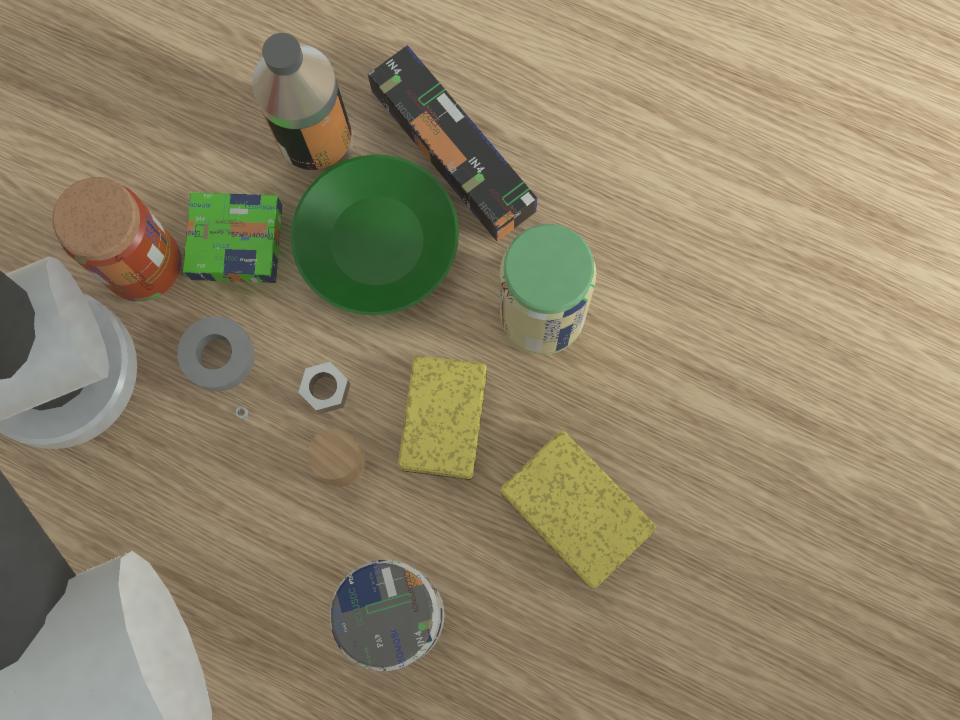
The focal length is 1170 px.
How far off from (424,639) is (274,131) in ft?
1.461

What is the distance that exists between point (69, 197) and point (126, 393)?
0.597 ft

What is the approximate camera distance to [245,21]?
43.99 inches

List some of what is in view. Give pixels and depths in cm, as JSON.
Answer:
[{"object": "jar", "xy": [116, 239], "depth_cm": 93.2}, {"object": "bottle", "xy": [302, 105], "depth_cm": 95.2}]

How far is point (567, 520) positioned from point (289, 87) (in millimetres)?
420

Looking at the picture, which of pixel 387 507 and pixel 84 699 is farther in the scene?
pixel 387 507

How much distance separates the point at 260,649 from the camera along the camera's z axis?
3.258 ft

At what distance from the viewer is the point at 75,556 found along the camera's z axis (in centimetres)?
101.3

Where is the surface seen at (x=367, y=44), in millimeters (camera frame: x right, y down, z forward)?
(-107, -299, 1110)

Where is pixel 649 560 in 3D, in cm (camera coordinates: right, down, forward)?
(14.5, 17.2, 100.3)

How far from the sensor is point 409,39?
1110 millimetres

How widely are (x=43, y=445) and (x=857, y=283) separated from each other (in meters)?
0.730

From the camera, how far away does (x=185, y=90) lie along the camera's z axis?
3.620 feet

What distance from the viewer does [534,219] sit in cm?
107.0

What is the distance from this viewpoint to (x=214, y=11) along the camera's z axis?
1.120 metres

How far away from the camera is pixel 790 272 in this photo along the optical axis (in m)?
1.055

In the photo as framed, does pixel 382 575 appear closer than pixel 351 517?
Yes

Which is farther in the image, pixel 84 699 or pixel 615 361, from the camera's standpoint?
pixel 615 361
